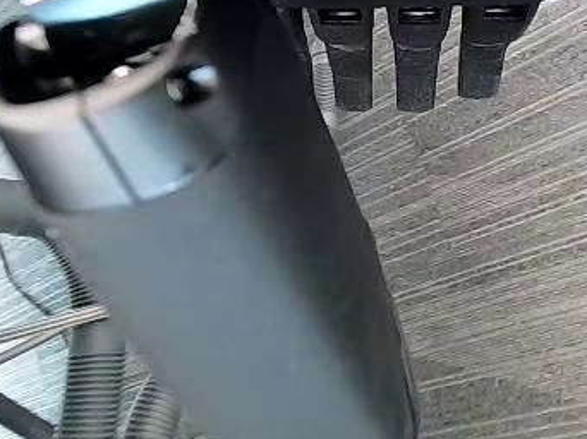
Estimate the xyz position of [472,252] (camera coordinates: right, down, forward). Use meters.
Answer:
(0.230, 0.045, 0.653)

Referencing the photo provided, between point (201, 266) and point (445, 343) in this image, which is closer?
point (201, 266)

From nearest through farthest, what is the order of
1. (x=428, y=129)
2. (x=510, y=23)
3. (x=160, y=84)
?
(x=160, y=84)
(x=510, y=23)
(x=428, y=129)

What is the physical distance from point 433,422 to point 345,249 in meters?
0.71

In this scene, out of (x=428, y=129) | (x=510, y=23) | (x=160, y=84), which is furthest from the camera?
(x=428, y=129)

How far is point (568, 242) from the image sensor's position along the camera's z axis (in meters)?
0.58

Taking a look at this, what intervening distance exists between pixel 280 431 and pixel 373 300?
2.0cm

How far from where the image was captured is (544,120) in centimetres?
58.0

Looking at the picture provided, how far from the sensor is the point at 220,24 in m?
0.05

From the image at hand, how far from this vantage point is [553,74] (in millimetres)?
568

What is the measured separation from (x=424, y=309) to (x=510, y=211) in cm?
17.9

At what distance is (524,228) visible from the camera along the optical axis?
610 mm

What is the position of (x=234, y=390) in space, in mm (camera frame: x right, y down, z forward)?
(-7, 20, 68)

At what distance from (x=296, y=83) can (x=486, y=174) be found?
0.62 metres

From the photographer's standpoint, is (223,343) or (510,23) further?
(510,23)

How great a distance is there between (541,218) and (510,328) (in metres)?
0.14

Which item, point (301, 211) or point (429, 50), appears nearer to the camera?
point (301, 211)

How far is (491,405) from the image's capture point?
65.6 centimetres

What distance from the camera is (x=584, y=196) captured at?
1.846 feet

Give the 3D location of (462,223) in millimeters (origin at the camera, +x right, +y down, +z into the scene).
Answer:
(219, 7, 658)

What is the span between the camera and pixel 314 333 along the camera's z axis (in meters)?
0.07

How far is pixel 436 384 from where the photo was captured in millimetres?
700
